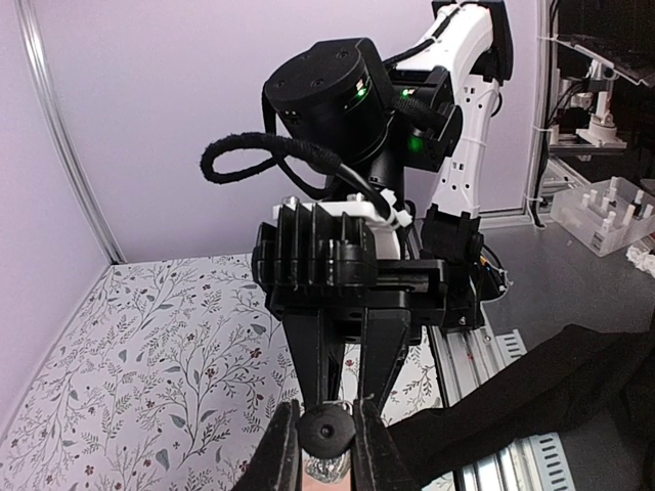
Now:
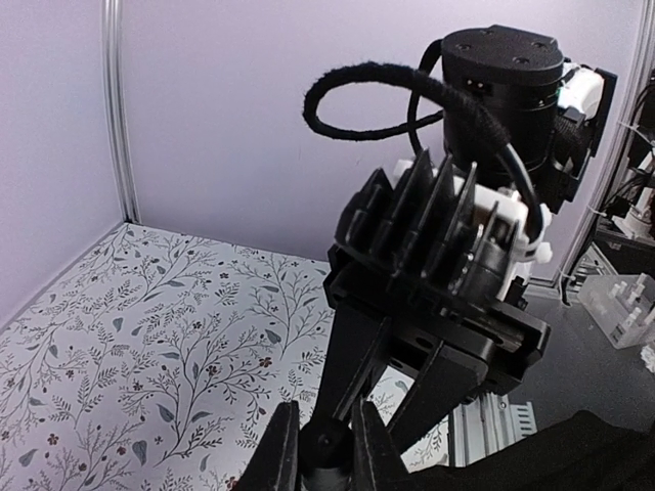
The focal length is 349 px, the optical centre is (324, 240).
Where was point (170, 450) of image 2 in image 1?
[187, 451]
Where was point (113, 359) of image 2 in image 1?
[125, 387]
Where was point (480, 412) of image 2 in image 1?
[467, 351]
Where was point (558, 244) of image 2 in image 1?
[516, 171]
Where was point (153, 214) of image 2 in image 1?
[135, 250]
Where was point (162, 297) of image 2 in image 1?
[156, 321]
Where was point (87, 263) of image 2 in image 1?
[86, 311]
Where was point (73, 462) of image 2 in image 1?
[109, 484]
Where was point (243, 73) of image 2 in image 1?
[172, 100]
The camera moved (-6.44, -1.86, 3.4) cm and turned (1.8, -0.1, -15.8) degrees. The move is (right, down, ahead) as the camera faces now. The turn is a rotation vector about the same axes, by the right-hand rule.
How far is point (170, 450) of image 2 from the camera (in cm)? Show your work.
Match in image 1: (187, 451)
Lens distortion: too large to triangulate
Depth: about 32.5 cm
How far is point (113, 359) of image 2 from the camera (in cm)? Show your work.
Match in image 1: (125, 387)
Lens distortion: too large to triangulate
Depth: about 41.6 cm
